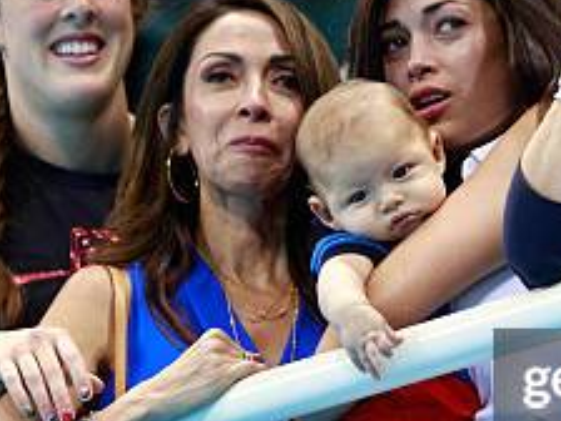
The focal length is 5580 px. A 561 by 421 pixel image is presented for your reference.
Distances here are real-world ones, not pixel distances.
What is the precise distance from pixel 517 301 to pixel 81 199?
199 cm

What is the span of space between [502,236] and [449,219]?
0.46ft

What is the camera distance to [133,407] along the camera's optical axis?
6416 mm

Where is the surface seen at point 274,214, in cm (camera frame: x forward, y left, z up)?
(711, 1, 0)

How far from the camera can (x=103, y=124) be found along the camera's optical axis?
7848 mm

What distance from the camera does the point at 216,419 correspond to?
20.6 feet

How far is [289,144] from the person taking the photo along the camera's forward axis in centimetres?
705

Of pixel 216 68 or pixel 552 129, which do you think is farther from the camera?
pixel 216 68

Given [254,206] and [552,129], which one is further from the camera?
[254,206]

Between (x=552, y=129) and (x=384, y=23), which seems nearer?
(x=552, y=129)

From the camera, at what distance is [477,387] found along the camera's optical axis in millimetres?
6407

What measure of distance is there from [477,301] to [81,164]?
153 centimetres

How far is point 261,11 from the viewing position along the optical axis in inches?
287

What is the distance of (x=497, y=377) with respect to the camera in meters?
5.93

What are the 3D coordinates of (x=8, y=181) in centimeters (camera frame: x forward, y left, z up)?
(772, 38, 4)

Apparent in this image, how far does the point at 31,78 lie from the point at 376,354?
2037 millimetres

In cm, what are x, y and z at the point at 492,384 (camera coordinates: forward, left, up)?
(614, -23, -19)

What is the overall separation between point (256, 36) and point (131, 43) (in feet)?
2.97

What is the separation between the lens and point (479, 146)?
6.79 metres

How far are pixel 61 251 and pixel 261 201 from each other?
0.50 m

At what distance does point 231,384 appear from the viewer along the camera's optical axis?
6325mm
